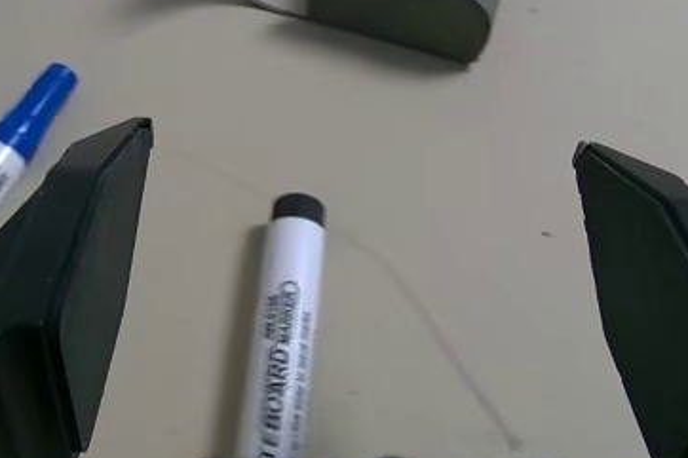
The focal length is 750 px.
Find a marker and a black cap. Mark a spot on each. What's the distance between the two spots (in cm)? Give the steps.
Marker: pixel (270, 424), depth ≈ 15.2 cm
Black cap: pixel (291, 206), depth ≈ 18.6 cm
Offset across the image ≈ 4.1 cm
Depth offset = 18.6 - 15.2 = 3.4 cm
Total distance = √(offset across the image² + depth offset²) = √(4.1² + 3.4²) = 5.3 cm
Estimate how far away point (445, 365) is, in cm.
17.5
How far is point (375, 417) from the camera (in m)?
0.166
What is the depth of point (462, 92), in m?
0.232
